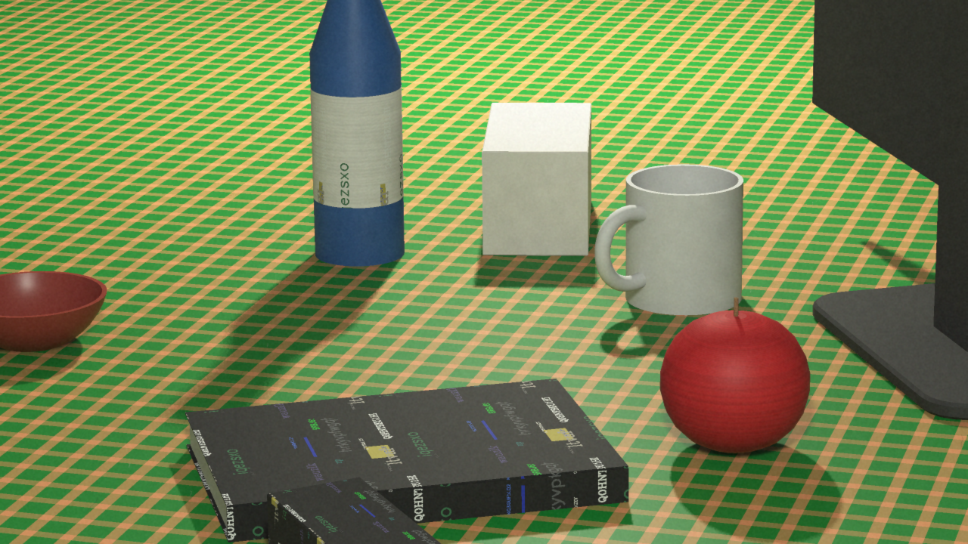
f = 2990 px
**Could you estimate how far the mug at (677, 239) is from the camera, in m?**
1.86 m

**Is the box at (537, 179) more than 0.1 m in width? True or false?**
False

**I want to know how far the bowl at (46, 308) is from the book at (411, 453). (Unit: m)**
0.37 m

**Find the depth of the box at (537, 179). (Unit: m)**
1.98 m

